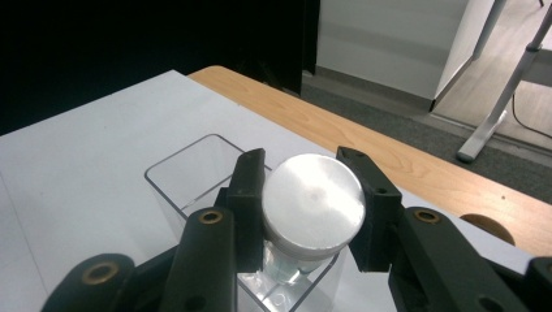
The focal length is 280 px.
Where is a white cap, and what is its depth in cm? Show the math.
Location: (313, 196)
Edges: (313, 155), (313, 260)
Size in the image = 260 − 155 = 105 px
Real size ≈ 3.0 cm
Distance from the camera = focal length × real size ÷ size in the image = 280 × 3.0 ÷ 105 = 8.0 cm
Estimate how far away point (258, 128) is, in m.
0.40
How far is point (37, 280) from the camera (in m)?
0.24
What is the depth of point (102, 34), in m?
0.73
